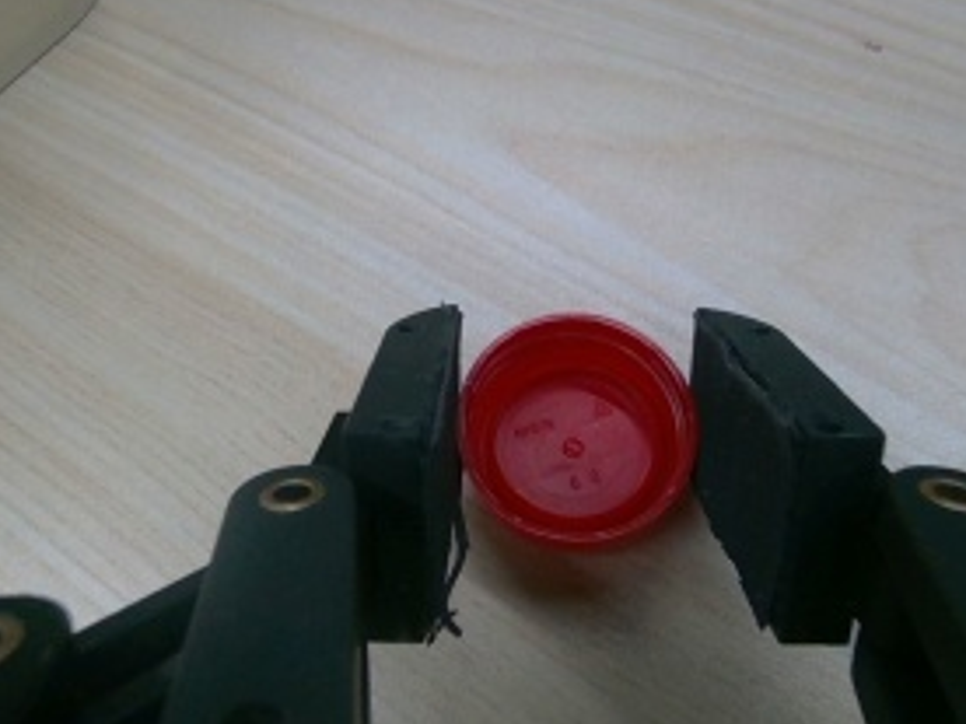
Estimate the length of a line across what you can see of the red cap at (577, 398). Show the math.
Real size: about 2.9 cm
Opposite edges: (577, 316), (577, 547)
Size in pixels = 547 - 316 = 231 px
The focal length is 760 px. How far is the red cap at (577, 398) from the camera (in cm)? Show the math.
Depth = focal length * real size / size in pixels = 760 * 2.9 / 231 = 9.5 cm
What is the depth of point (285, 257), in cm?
13.6
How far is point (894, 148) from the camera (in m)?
0.137
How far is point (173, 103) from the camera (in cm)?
15.7
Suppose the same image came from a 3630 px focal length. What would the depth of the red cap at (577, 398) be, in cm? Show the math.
Depth = focal length * real size / size in pixels = 3630 * 2.9 / 231 = 45.6 cm
